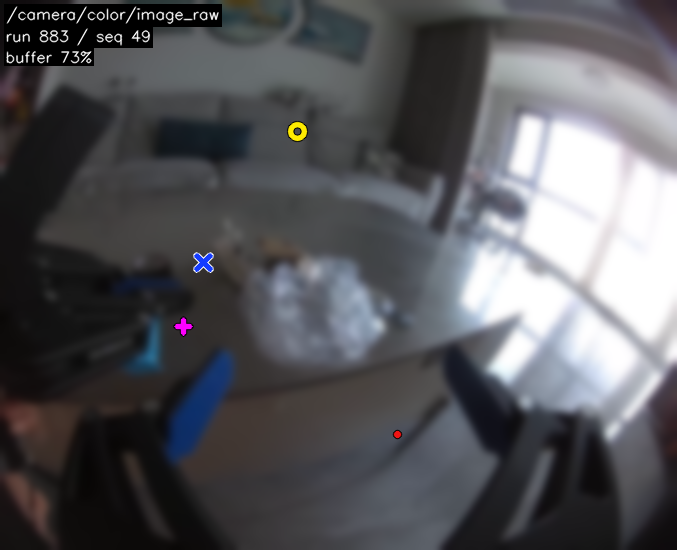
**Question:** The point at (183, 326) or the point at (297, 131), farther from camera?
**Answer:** the point at (297, 131)

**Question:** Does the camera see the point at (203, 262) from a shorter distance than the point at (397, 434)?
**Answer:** yep

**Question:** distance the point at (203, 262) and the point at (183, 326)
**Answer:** 4.6 in

